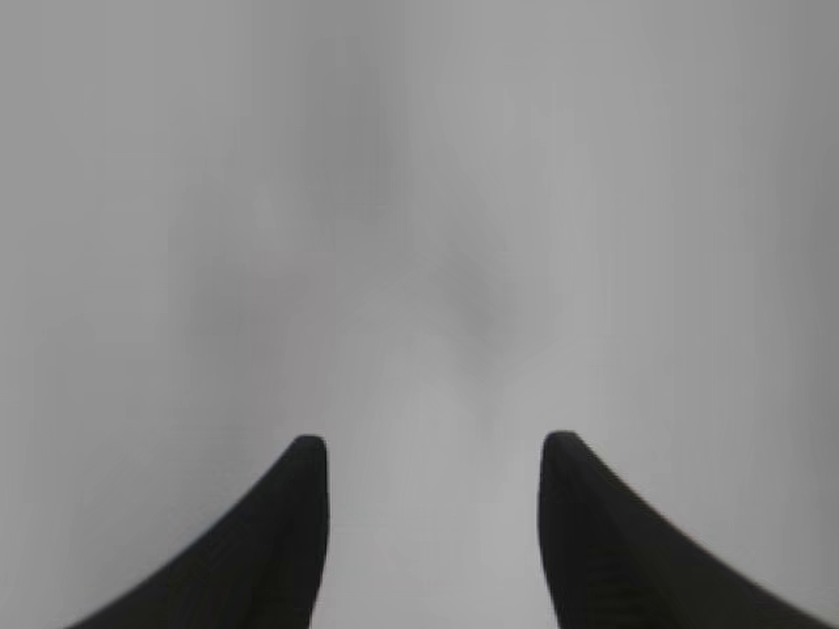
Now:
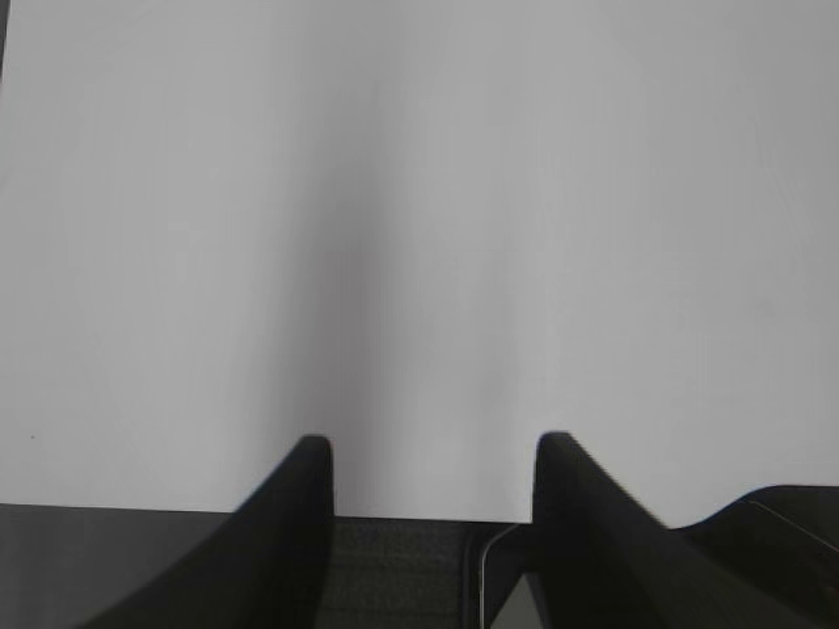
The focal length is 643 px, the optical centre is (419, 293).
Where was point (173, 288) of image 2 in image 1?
out of view
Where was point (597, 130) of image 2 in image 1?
[413, 426]
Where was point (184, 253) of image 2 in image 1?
out of view
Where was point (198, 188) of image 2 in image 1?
out of view
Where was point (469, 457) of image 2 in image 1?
out of view
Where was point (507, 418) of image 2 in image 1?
out of view
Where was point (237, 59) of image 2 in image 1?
out of view
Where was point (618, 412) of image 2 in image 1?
out of view
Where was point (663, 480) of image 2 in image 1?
out of view
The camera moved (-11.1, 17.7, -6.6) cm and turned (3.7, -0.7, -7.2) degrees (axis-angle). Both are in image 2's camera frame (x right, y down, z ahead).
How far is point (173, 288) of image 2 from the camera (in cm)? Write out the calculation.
Match in image 1: out of view, so can't triangulate
Depth ≈ 36.8 cm
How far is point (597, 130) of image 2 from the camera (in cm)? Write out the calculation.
Match in image 1: (413, 426)
Lens distortion: small
Without the rotation = (413, 426) rotated by (-3.7, 0.7, 7.2) degrees = (401, 468)
Disparity in y = 468 - 130 = 338 px
Pixels from centre = 468 - 293 = 175 px
Depth = (focal length · move down - pixels from centre · move ahead) / disparity = (643 · 17.7 - 175 · (-6.6)) / 338 = (11381.1 - (-1155)) / 338 = 12536.1 / 338 = 37.1 cm
